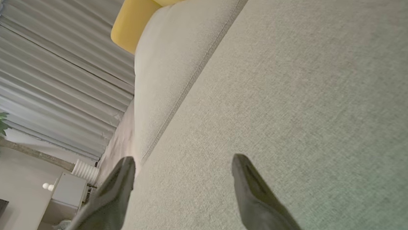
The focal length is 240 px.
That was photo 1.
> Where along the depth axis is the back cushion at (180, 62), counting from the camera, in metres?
roughly 0.67m
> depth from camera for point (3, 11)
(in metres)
roughly 3.07m
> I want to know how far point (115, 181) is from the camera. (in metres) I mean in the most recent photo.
roughly 0.09m
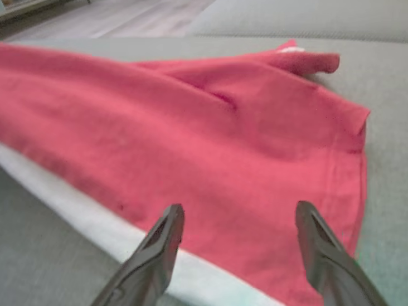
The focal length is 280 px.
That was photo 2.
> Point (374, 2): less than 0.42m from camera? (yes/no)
no
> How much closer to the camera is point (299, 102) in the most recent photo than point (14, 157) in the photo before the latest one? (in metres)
2.89m
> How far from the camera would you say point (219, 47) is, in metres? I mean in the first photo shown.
roughly 0.44m
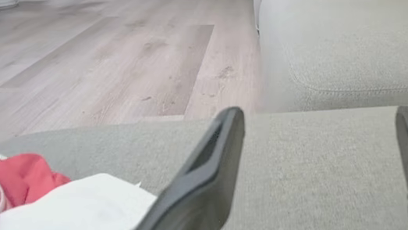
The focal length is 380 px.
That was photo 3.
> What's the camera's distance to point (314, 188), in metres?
roughly 0.29m
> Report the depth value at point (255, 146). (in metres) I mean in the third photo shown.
roughly 0.37m
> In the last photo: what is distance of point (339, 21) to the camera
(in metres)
roughly 0.84m
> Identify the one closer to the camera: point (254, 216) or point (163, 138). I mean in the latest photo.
point (254, 216)
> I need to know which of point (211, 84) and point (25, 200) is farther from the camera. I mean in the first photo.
point (25, 200)
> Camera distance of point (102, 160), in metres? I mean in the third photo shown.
roughly 0.38m
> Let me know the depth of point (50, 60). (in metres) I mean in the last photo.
roughly 2.00m
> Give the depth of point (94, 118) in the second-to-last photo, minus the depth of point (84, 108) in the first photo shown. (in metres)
-3.57m
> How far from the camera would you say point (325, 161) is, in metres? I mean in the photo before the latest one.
roughly 0.16m
